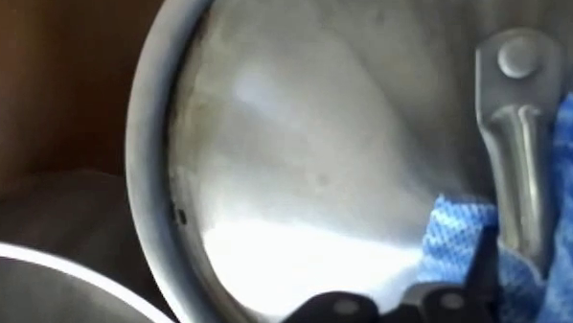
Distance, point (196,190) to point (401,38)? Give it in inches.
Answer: about 2.9 inches
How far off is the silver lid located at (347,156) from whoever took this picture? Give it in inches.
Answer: about 7.1 inches
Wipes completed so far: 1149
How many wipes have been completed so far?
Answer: 1149 wipes have been completed so far.
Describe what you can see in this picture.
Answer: A large round shiny metal piece of cookware with a riveted metal handle fills most of the view, with blue and white cloth and black gripper fingers at the lower right and another rounded metal rim at the lower left.
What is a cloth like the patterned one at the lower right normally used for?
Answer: It is normally used for wiping and cleaning surfaces.
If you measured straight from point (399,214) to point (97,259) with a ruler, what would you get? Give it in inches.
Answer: about 3.8 inches
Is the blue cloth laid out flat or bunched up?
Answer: The blue cloth is bunched up.
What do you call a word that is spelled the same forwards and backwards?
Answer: It is called a palindrome.
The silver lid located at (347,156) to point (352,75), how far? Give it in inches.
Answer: about 0.8 inches
